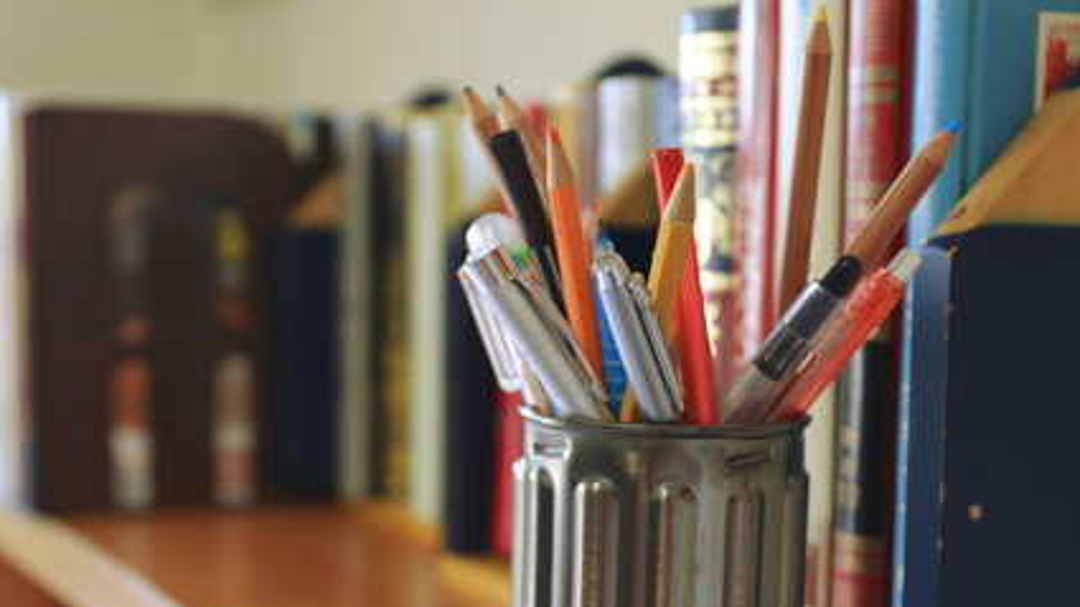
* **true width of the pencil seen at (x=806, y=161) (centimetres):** 0.7
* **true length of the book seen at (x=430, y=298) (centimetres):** 17.9
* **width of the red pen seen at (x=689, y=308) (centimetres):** 0.7
